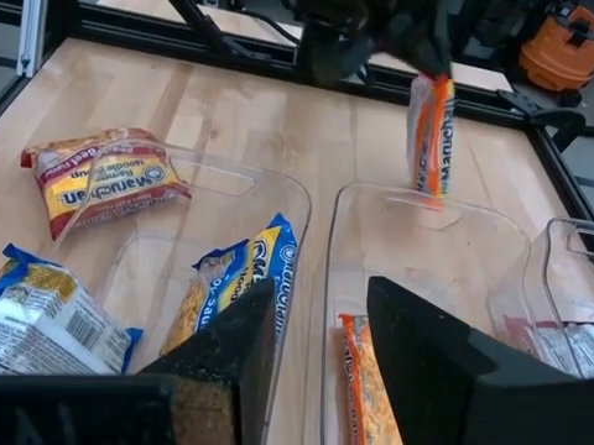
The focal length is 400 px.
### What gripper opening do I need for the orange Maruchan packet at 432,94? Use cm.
4.3 centimetres

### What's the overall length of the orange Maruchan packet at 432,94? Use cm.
Around 11.1 centimetres long.

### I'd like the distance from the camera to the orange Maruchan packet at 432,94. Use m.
About 0.378 metres.

